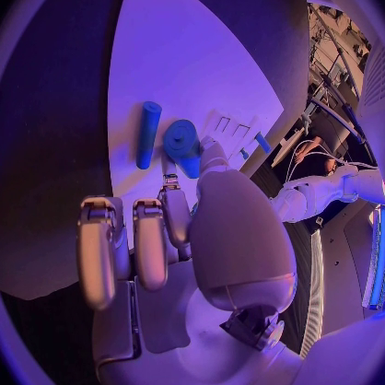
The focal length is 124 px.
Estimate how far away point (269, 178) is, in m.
1.958
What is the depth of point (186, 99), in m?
0.101
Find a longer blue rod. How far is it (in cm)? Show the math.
Pixel: (146, 135)
Opposite edges: (139, 168), (153, 103)
Size in pixels = √((153 - 139)² + (168 - 103)²) = 66 px
True size ≈ 4.9 cm
Depth = focal length × true size / size in pixels = 124 × 4.9 / 66 = 9.2 cm
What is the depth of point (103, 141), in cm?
8.1
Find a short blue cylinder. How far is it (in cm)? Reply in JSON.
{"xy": [181, 141], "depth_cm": 11.2}
